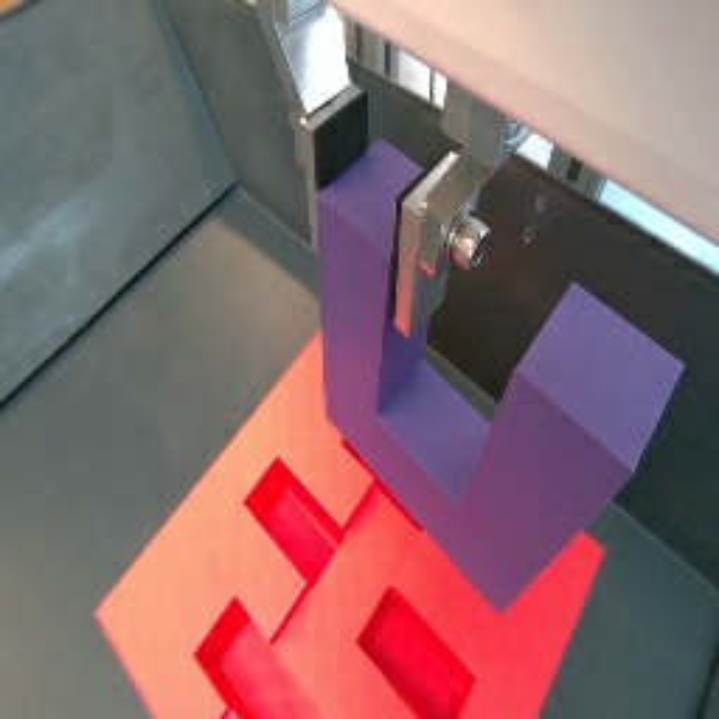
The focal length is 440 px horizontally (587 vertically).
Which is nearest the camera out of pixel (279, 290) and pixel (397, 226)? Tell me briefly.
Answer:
Pixel (397, 226), by the look of it.
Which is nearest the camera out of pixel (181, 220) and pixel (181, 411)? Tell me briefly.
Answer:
Pixel (181, 411), by the look of it.
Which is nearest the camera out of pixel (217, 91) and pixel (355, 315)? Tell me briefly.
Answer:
Pixel (355, 315), by the look of it.
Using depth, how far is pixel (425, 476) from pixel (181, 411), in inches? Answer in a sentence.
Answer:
My estimate is 11.2 inches.
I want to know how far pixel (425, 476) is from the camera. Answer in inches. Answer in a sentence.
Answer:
The depth is 6.7 inches.
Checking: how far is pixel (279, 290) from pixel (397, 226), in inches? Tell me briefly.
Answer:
Somewhere around 12.8 inches.
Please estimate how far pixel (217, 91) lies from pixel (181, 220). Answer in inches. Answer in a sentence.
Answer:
They're about 4.3 inches apart.
